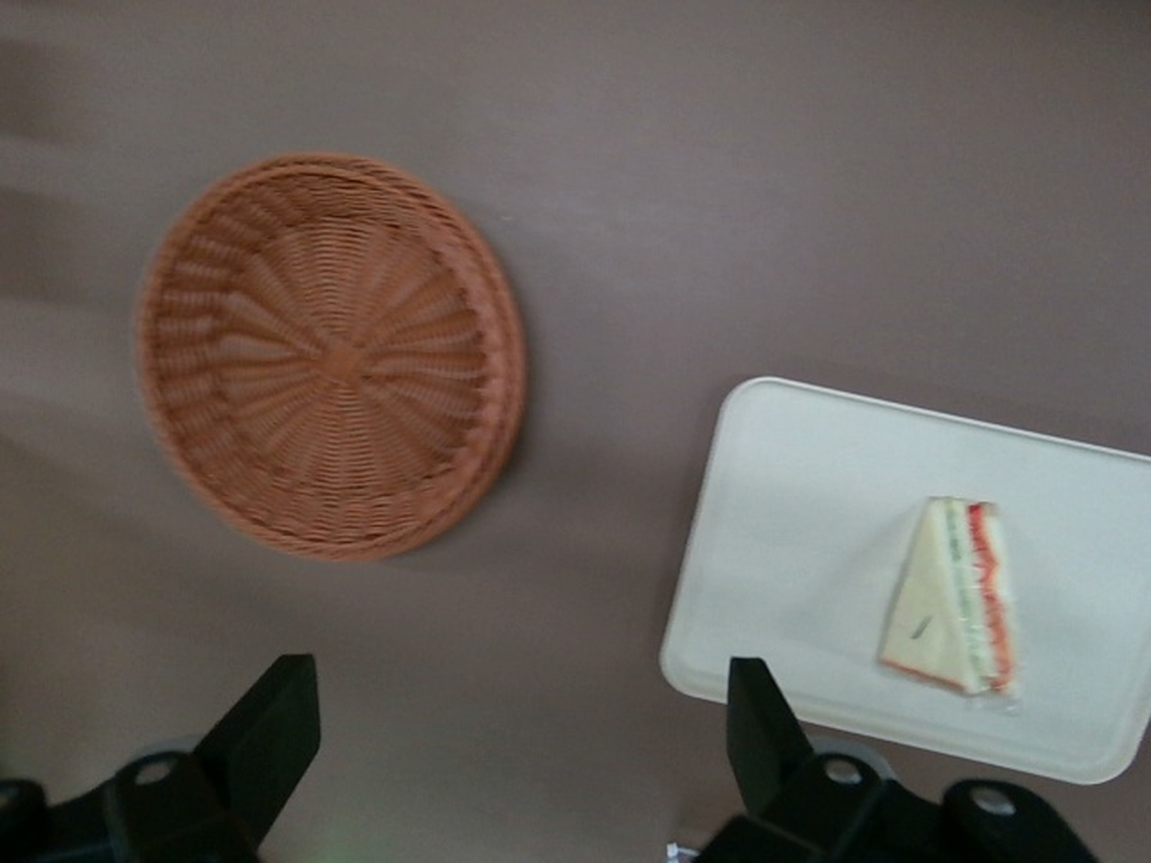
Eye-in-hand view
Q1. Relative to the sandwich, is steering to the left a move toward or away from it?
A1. away from

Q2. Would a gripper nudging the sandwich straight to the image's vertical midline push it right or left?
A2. left

